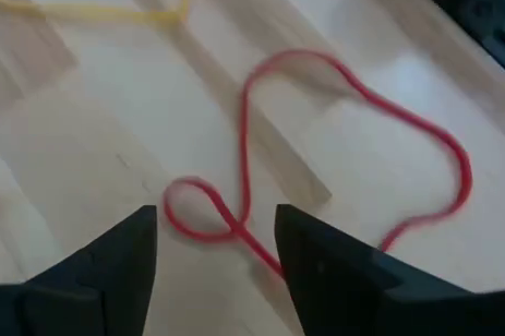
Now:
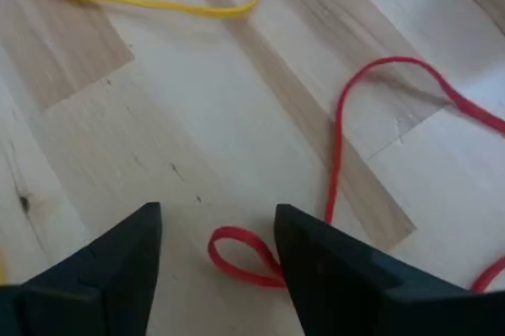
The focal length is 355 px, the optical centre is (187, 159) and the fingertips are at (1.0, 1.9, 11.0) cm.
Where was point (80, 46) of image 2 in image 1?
[26, 54]
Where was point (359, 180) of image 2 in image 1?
[278, 154]
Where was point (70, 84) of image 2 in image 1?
[19, 89]
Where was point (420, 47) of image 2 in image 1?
[334, 43]
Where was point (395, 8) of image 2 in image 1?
[310, 6]
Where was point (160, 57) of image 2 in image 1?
[102, 60]
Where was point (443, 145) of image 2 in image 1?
[349, 128]
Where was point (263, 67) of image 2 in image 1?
[195, 63]
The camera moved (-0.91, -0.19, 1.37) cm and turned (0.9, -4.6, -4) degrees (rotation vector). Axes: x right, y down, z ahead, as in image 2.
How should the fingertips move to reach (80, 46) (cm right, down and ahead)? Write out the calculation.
Match in image 1: (26, 54)
Lens distortion: small
Without the rotation = (26, 54) rotated by (-0.9, 4.6, 4) degrees = (67, 54)
Disparity in x = 67 - 80 = -13 px
Pixels from centre = 67 - 187 = -120 px
Depth = (focal length × move right - pixels from centre × move ahead) / disparity = (355 × (-0.91) - (-120) × 1.37) / (-13) = (-323.05 - (-164.4)) / (-13) = -158.65 / (-13) = 12.2 cm
Right of the camera = (x - centre x) × depth / focal length = (80 - 187) × 12.2 / 355 = -3.7 cm
Down from the camera = (y - centre y) × depth / focal length = (46 - 159) × 12.2 / 355 = -3.9 cm
From the fingertips = (right, down, depth) - fingertips = (-3.7, -3.9, 12.2) - (1.0, 1.9, 11.0) = (-4.7, -5.8, 1.2) cm
Between the fingers? no
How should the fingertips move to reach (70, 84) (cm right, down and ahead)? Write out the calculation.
Match in image 1: (19, 89)
Lens distortion: small
Without the rotation = (19, 89) rotated by (-0.9, 4.6, 4) degrees = (58, 87)
Disparity in x = 58 - 70 = -12 px
Pixels from centre = 58 - 187 = -129 px
Depth = (focal length × move right - pixels from centre × move ahead) / disparity = (355 × (-0.91) - (-129) × 1.37) / (-12) = (-323.05 - (-176.73)) / (-12) = -146.32 / (-12) = 12.2 cm
Right of the camera = (x - centre x) × depth / focal length = (70 - 187) × 12.2 / 355 = -4.0 cm
Down from the camera = (y - centre y) × depth / focal length = (84 - 159) × 12.2 / 355 = -2.6 cm
From the fingertips = (right, down, depth) - fingertips = (-4.0, -2.6, 12.2) - (1.0, 1.9, 11.0) = (-5.0, -4.5, 1.2) cm
Between the fingers? no
